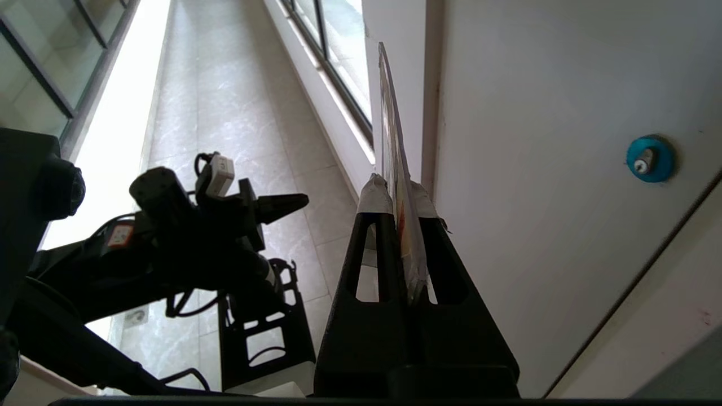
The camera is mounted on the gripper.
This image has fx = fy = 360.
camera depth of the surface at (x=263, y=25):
13.2 feet
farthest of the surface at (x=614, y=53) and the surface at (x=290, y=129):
the surface at (x=290, y=129)
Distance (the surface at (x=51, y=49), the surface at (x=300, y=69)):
5.4 feet
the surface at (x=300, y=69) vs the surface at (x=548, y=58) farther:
the surface at (x=300, y=69)
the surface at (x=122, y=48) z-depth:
9.5 feet
